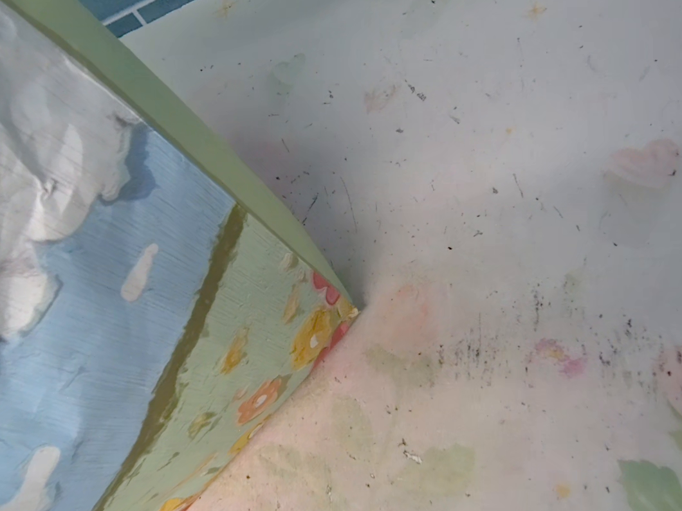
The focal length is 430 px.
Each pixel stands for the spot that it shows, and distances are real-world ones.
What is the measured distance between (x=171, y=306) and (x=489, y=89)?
297 millimetres

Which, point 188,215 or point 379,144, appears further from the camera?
point 379,144

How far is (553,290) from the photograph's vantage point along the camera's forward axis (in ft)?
0.95

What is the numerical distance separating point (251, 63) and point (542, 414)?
1.279 ft

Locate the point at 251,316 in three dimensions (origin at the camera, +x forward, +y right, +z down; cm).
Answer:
(20.8, -4.4, 2.9)

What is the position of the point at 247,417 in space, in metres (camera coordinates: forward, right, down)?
(0.252, -0.057, 0.092)

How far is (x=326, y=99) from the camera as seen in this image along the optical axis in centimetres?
40.4

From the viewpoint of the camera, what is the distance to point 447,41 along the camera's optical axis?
0.39 meters

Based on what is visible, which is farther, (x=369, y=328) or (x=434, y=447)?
(x=369, y=328)

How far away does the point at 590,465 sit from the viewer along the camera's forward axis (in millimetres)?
247

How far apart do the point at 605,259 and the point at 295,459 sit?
0.23 meters

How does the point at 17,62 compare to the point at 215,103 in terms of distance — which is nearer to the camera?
the point at 17,62

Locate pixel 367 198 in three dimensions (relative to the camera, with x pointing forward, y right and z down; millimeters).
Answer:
(353, 20, -41)

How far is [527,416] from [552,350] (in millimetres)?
41

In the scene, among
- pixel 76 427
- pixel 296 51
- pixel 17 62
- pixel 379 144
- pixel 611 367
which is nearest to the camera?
pixel 17 62

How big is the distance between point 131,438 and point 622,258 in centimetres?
29.3

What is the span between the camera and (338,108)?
39.5 cm

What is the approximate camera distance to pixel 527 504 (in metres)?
0.25

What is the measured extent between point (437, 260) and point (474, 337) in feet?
0.19

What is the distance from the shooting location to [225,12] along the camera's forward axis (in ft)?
1.62

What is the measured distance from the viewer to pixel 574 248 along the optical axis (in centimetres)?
29.5

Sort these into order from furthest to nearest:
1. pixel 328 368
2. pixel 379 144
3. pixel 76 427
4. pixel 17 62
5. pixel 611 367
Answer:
pixel 379 144
pixel 328 368
pixel 611 367
pixel 76 427
pixel 17 62

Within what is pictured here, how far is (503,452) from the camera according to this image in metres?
0.26
